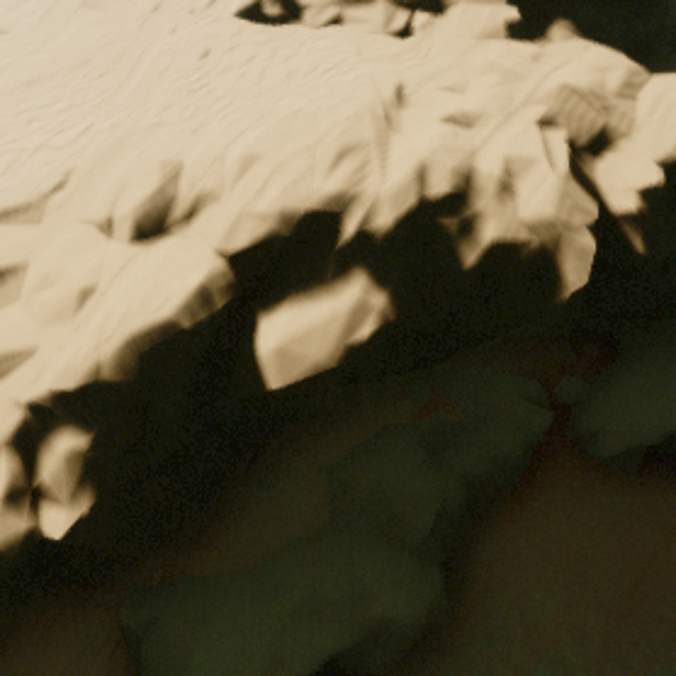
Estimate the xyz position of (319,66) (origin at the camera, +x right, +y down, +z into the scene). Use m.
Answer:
(-0.32, -4.61, 12.60)

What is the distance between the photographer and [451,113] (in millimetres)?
11847

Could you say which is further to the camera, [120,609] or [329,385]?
[120,609]

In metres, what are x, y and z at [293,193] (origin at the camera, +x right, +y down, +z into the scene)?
(-0.69, -2.18, 11.26)

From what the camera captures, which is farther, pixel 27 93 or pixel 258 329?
pixel 27 93

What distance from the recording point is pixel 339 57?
41.8 ft

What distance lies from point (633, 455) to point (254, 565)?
6.10 m

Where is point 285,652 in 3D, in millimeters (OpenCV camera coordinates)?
(-828, 4252, 11833)

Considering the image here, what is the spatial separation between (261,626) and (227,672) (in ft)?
2.46

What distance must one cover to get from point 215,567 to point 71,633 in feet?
8.42

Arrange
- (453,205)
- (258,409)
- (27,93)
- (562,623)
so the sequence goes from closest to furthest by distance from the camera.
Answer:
(453,205)
(562,623)
(258,409)
(27,93)

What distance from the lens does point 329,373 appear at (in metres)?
11.4

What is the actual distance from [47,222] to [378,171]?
19.0 ft

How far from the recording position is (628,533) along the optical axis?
12734mm

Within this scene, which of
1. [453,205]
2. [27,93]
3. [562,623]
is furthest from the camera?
[27,93]

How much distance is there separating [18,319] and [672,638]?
10423mm

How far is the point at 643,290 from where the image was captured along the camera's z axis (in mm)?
12585

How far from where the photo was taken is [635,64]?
40.9ft

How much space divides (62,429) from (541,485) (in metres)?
7.38

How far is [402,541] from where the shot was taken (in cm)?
1246

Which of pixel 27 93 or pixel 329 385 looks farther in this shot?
pixel 27 93

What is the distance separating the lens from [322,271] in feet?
37.2

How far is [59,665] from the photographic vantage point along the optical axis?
12858 mm
